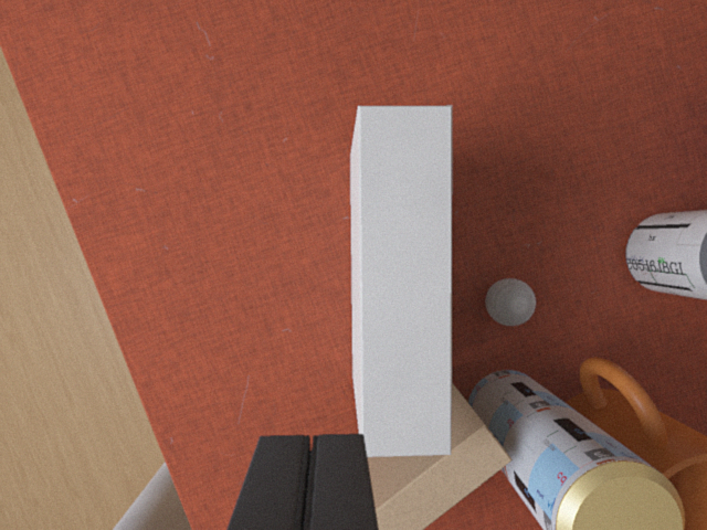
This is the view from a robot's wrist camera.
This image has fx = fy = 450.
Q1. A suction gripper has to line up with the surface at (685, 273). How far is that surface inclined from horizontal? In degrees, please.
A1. 90

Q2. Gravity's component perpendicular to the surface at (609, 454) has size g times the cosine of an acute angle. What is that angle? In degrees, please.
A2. 90

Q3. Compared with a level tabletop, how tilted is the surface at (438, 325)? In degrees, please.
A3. 0

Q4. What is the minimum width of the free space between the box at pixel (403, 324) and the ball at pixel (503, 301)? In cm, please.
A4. 4.8

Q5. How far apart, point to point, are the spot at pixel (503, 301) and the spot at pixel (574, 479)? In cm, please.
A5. 11.7

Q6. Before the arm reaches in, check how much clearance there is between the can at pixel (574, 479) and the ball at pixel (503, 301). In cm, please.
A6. 3.3

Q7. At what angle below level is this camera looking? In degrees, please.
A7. 86

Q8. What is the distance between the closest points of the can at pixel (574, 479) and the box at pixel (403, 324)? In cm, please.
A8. 4.3

